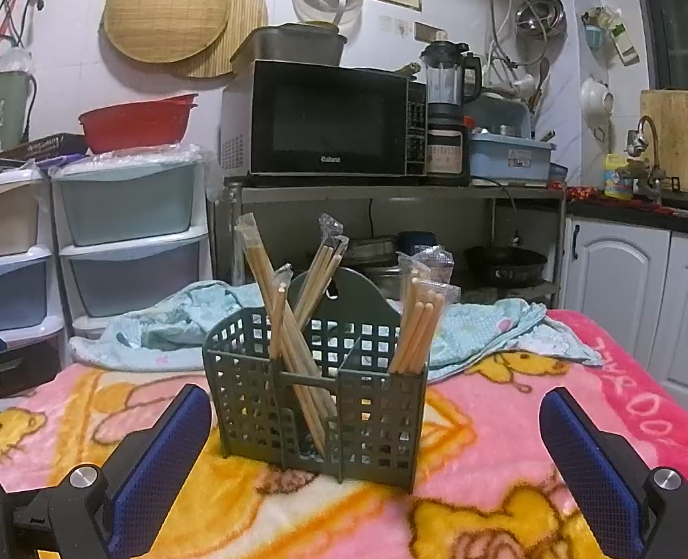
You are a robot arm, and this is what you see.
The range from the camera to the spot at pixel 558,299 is 55.3 in.
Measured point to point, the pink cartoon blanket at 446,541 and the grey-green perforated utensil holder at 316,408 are 5.5 in apart.
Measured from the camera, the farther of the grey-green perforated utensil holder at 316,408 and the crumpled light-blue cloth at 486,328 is the crumpled light-blue cloth.
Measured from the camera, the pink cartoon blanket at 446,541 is 9.3 in away.
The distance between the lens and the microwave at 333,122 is 34.3 in.
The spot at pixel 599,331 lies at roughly 22.4 in from the camera.
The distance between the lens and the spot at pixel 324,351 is 14.1 in.
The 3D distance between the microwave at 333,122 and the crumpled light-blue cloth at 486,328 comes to 22.6 in.
